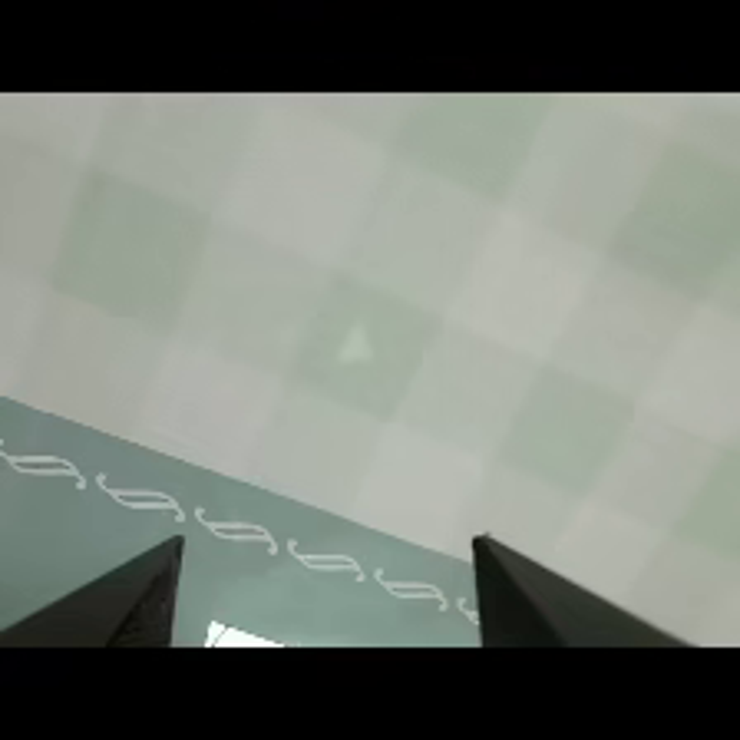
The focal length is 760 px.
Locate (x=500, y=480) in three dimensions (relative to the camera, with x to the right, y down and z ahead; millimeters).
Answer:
(65, 25, 275)

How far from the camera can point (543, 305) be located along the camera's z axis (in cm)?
25.2

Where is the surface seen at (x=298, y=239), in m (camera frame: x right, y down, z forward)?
(-0.007, -0.054, 0.238)

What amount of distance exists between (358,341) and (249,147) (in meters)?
0.070

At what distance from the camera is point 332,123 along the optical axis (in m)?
0.227

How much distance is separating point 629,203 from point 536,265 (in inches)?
1.34

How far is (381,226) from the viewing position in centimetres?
23.9

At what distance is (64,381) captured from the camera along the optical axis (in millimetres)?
249

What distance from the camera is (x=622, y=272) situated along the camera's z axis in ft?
0.821

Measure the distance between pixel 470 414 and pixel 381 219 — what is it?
75 mm

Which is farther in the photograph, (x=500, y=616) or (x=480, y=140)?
(x=480, y=140)

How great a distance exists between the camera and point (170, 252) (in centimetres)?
23.6

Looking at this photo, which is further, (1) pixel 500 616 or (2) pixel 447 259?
(2) pixel 447 259

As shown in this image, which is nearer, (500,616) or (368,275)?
(500,616)

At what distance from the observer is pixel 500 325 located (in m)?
0.254

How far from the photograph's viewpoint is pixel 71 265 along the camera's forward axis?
23.5 cm

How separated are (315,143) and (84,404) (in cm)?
11.3

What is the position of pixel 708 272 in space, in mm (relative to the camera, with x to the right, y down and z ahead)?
(128, -46, 252)

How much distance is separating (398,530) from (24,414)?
0.449 ft

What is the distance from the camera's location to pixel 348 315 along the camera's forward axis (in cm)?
24.9
